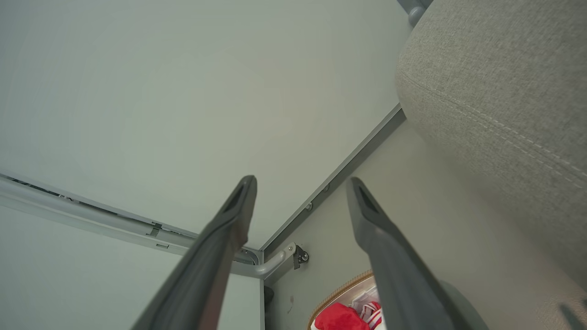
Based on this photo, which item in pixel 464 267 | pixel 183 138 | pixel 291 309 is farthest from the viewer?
pixel 291 309

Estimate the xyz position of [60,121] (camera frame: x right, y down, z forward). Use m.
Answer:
(-0.590, -0.110, 0.540)

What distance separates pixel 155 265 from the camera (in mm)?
650

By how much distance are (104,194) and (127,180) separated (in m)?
0.103

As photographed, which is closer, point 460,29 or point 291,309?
point 460,29

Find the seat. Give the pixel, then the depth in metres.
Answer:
(495,91), 0.182 metres

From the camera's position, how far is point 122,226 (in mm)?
708

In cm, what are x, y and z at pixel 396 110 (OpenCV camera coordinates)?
(30.4, -15.9, 65.9)

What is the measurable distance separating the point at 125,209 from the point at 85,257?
19.8cm

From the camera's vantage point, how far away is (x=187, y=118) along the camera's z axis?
23.20 inches

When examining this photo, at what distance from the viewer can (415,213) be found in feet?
1.792

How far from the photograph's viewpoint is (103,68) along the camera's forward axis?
1.621 feet

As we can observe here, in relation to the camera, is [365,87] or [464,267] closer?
[464,267]

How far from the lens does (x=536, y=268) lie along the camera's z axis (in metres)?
0.335

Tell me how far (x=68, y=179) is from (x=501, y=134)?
96.0 cm

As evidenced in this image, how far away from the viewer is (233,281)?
0.759 metres

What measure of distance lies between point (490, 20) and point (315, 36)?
388 mm

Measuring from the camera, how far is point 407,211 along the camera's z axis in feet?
1.848
